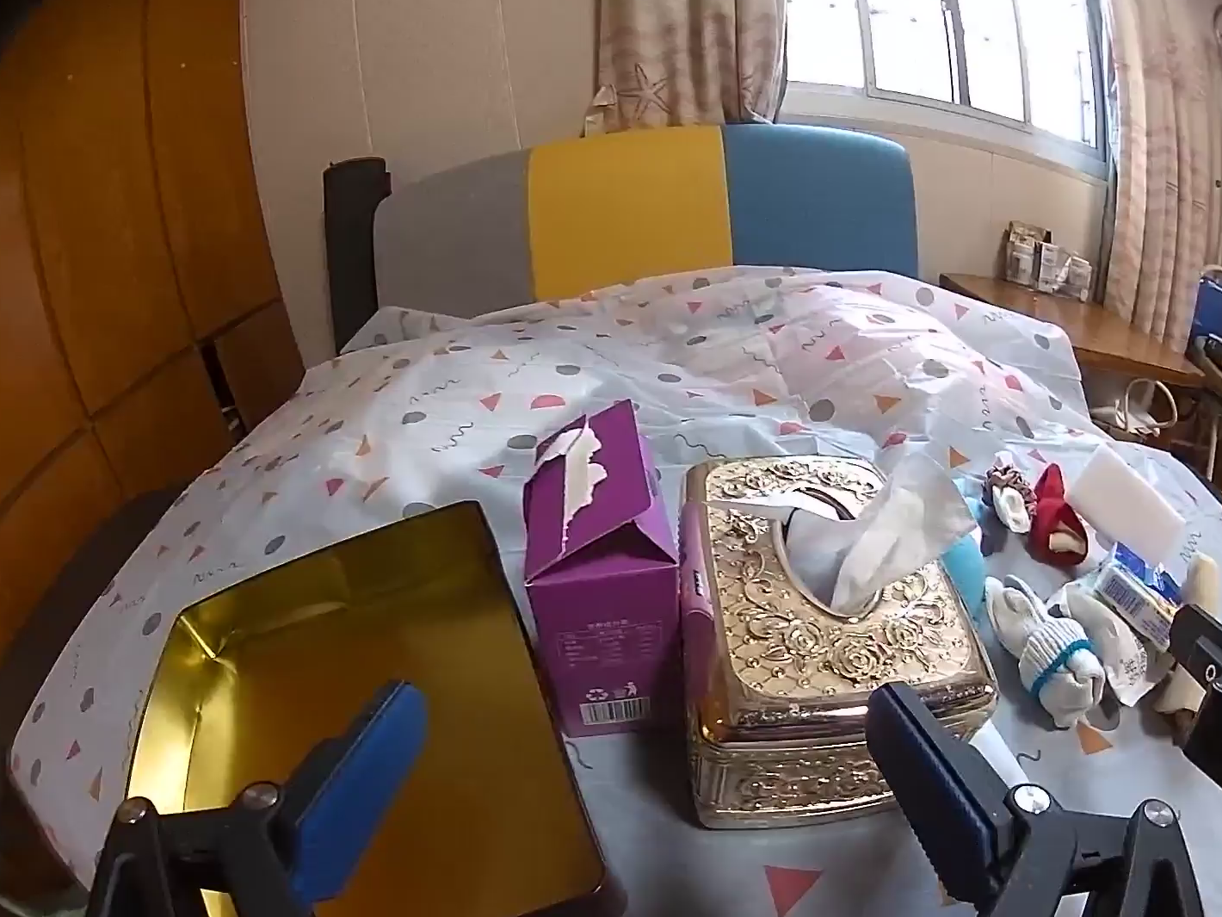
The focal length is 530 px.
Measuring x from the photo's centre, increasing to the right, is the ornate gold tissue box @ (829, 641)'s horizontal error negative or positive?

Positive

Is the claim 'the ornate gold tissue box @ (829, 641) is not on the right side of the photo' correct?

No

